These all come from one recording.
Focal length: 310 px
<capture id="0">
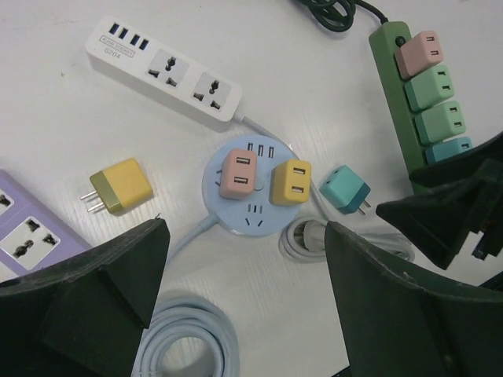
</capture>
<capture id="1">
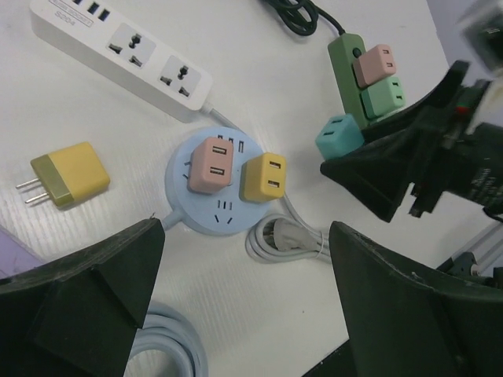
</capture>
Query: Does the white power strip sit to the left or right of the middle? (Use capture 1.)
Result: left
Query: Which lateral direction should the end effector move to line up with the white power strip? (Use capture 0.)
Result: left
